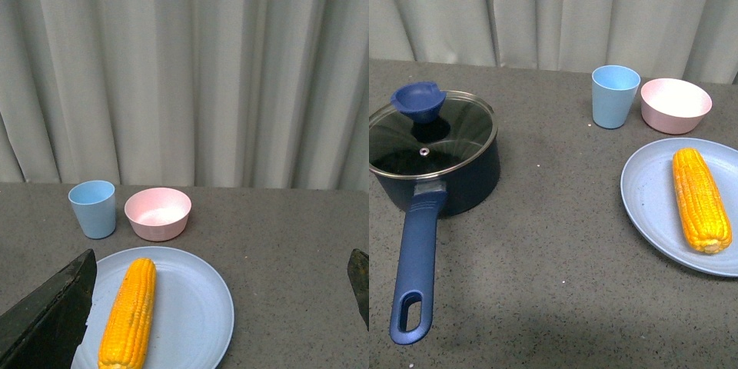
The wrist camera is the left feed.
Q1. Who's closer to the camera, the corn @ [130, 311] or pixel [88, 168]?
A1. The corn @ [130, 311]

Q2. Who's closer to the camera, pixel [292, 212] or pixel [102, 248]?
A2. Pixel [102, 248]

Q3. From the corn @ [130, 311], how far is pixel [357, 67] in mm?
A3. 564 mm

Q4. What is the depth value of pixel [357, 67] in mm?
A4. 556 mm

